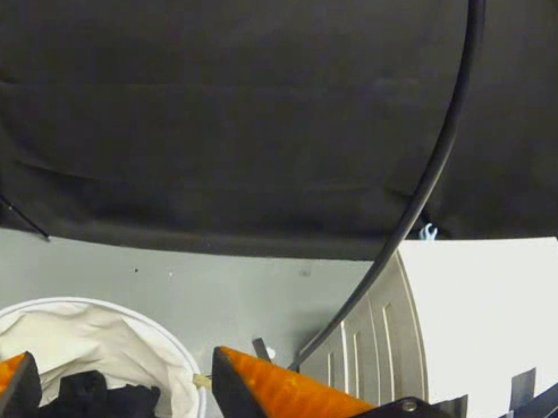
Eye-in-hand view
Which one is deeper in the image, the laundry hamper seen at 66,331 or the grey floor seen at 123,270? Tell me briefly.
Farther: the grey floor
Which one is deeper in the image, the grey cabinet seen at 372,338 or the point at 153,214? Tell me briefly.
Farther: the point at 153,214
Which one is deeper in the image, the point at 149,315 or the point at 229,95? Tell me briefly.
Farther: the point at 149,315
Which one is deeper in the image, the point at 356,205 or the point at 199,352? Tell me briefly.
Farther: the point at 356,205
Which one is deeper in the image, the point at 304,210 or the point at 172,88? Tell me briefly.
Farther: the point at 304,210
